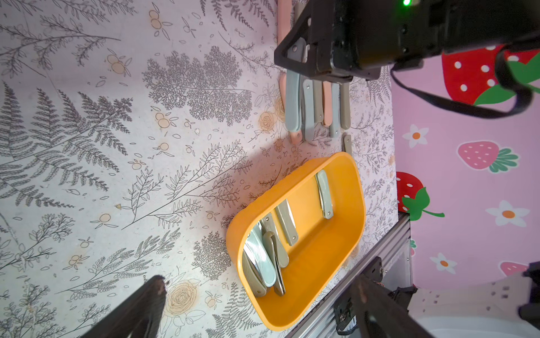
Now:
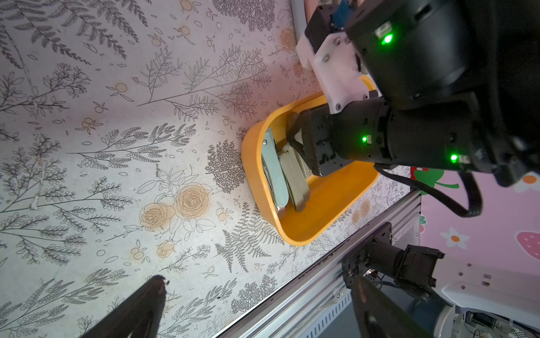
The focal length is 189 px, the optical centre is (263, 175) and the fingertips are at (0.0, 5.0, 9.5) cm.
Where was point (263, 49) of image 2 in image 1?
[243, 138]
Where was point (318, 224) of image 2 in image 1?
[304, 298]
